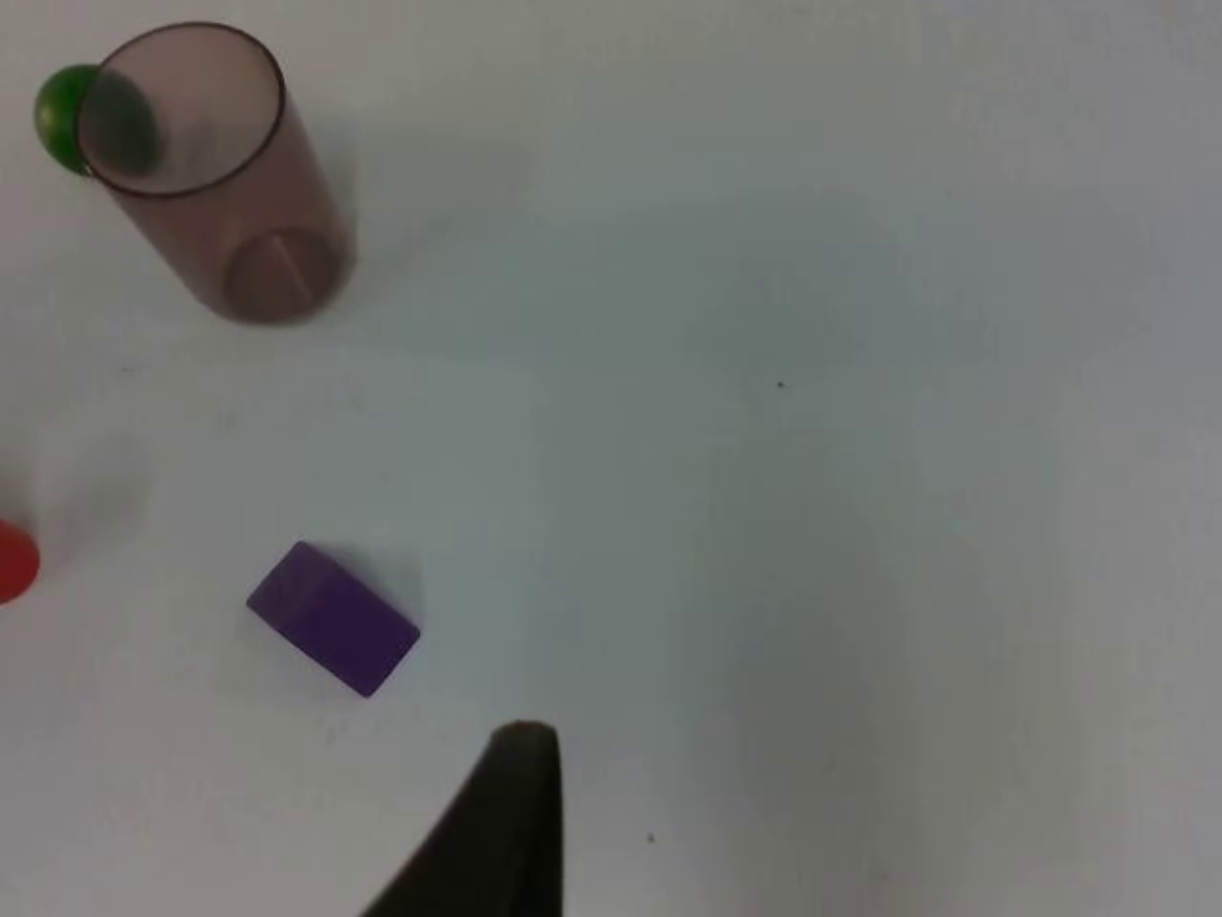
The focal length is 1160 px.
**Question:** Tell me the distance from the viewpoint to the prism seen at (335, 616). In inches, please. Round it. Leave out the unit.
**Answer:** 15

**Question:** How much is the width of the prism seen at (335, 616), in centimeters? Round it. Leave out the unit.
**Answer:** 3

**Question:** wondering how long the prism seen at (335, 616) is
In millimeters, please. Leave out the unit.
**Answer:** 56

